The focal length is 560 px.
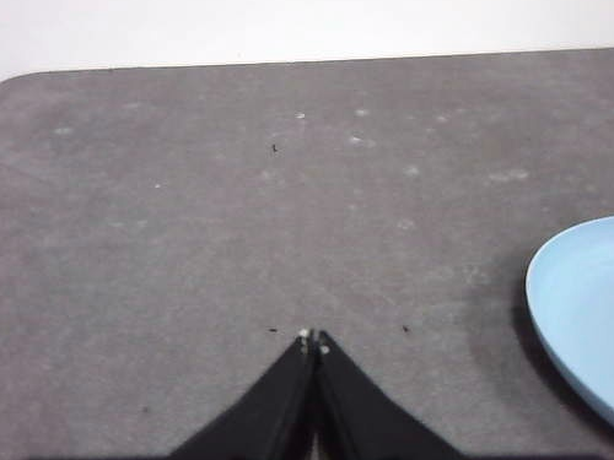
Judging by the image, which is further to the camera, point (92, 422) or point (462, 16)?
point (462, 16)

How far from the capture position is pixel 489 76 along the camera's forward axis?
0.671 m

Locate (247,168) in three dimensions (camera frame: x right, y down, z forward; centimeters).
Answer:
(-5.0, -5.2, 47.4)

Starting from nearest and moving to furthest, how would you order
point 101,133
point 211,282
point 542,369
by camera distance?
1. point 542,369
2. point 211,282
3. point 101,133

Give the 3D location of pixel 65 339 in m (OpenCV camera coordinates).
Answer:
(-0.129, 0.059, 0.301)

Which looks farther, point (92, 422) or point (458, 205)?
point (458, 205)

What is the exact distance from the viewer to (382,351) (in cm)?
28.9

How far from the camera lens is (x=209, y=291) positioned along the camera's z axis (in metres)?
0.333

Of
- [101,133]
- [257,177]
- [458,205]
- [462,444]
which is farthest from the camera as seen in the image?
[101,133]

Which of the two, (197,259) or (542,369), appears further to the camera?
(197,259)

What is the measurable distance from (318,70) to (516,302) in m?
0.469

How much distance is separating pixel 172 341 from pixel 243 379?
49 mm

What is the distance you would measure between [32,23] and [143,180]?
37.8 cm

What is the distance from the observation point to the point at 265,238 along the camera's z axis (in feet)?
1.251

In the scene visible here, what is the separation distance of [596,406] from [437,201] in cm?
21.2

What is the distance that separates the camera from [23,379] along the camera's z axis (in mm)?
278

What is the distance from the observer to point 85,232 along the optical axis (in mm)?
391

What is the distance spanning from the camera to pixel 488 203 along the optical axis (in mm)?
419

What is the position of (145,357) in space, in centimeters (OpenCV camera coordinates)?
(-8.3, 6.6, 28.8)

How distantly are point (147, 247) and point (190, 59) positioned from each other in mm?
427

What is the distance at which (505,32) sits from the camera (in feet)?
2.433

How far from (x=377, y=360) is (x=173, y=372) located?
10.3 cm

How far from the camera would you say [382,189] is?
0.439m
